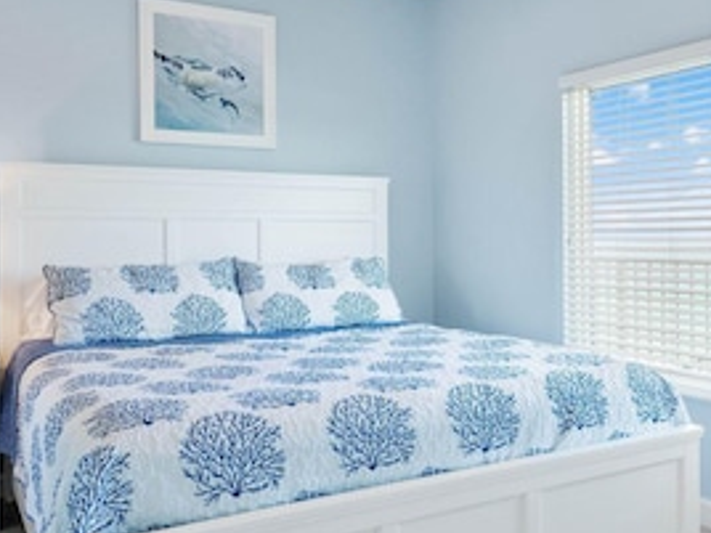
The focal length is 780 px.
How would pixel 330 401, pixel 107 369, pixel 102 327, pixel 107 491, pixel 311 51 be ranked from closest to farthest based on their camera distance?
pixel 107 491 → pixel 330 401 → pixel 107 369 → pixel 102 327 → pixel 311 51

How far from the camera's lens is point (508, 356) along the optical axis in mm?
2734

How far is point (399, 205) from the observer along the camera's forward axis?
15.3 feet

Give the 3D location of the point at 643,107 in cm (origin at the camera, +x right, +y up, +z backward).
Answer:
(129, 71, -340)

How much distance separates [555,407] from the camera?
7.72 ft

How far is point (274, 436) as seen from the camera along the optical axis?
6.36 ft

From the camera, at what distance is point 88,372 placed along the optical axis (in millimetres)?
2546

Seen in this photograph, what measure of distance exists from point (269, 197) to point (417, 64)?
4.48ft

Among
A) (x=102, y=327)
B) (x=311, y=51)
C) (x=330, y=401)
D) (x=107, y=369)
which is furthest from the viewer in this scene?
(x=311, y=51)

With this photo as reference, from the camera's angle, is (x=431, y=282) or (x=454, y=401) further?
(x=431, y=282)

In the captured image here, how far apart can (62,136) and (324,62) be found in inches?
58.9

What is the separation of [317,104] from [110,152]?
1.18 metres

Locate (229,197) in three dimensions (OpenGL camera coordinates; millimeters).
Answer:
(-640, 360, -3997)

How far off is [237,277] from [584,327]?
169cm

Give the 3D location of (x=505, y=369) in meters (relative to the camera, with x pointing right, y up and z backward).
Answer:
(0.48, -0.33, -2.49)

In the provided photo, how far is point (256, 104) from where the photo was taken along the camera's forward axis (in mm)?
4177

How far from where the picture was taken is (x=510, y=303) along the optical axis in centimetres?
420

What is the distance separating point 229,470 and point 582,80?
2.61 meters

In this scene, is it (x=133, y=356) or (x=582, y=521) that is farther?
(x=133, y=356)

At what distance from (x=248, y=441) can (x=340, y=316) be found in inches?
68.8

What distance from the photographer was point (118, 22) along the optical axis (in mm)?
3826

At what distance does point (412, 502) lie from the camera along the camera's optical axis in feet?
6.80

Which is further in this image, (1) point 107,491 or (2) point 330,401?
(2) point 330,401
